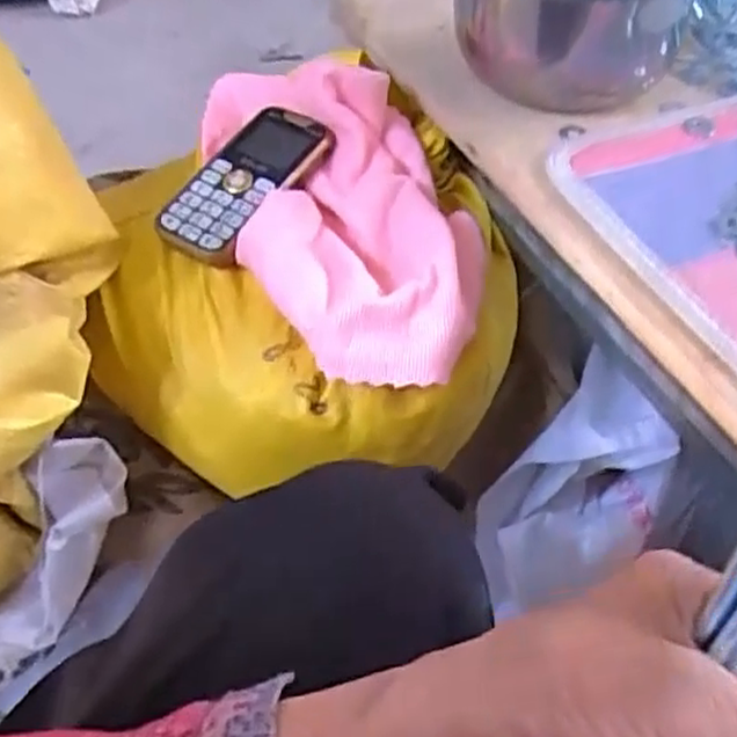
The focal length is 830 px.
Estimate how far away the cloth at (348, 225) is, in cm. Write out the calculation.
Edges: (254, 74), (443, 384)
Real size ~ 23.4 cm
Apparent size = sqrt((443 - 254)**2 + (384 - 74)**2) = 363 px
Depth = focal length * real size / apparent size = 830 * 23.4 / 363 = 53.5 cm
